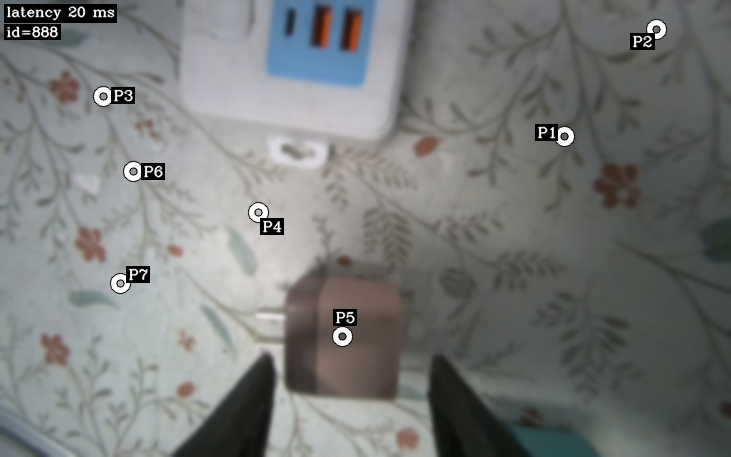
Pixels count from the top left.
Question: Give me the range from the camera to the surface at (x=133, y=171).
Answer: 5.1 in

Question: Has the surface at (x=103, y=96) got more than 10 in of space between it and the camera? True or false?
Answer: false

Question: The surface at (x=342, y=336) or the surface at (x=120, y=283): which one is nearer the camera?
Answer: the surface at (x=342, y=336)

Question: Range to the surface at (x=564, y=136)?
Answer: 4.2 in

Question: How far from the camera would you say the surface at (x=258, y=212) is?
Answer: 4.9 in

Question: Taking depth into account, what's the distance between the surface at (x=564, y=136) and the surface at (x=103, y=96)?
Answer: 8.4 in

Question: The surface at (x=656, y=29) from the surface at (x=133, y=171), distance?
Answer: 9.2 in

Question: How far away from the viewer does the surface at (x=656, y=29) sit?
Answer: 3.9 in

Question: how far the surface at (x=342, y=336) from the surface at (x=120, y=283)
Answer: 4.9 in

